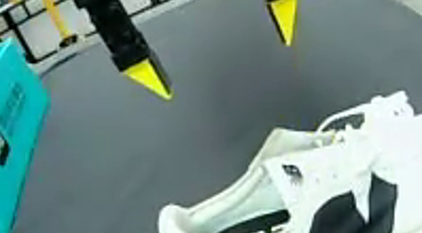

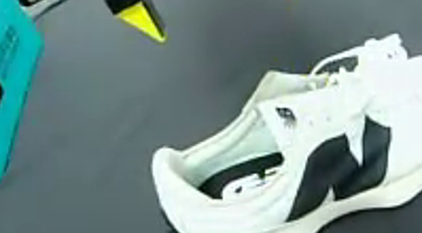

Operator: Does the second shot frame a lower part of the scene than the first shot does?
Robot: yes
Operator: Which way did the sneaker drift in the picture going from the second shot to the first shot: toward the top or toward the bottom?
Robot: toward the bottom
